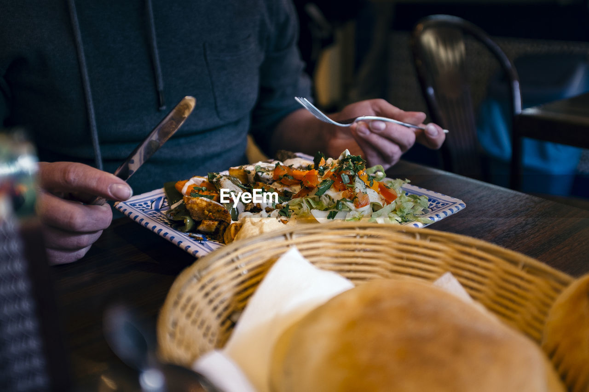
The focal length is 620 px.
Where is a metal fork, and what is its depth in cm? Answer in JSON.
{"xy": [349, 120], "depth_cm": 64.9}
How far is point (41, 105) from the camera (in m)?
0.678
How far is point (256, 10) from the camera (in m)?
0.799
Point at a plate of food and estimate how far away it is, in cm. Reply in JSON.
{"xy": [282, 199], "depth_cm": 55.2}
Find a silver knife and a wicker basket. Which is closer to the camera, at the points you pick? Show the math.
Silver knife: pixel (153, 140), depth: about 48.6 cm
Wicker basket: pixel (355, 261), depth: about 42.7 cm
Compare the depths: 42.7 < 48.6
Answer: wicker basket
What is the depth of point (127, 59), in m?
0.693
